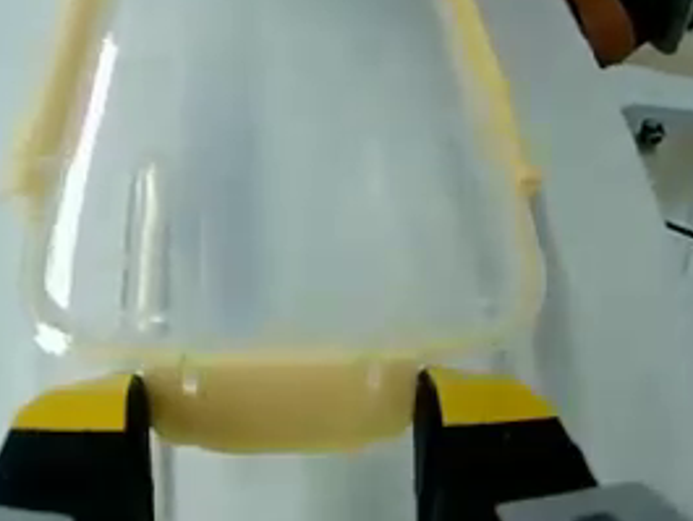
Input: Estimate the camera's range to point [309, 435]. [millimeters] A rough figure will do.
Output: Looks like 123mm.
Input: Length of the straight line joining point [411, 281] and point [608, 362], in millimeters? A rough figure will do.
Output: Estimated: 96mm.
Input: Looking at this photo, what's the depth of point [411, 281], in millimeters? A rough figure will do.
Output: Roughly 227mm from the viewpoint.
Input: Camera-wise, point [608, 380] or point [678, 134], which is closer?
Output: The nearer one is point [608, 380].
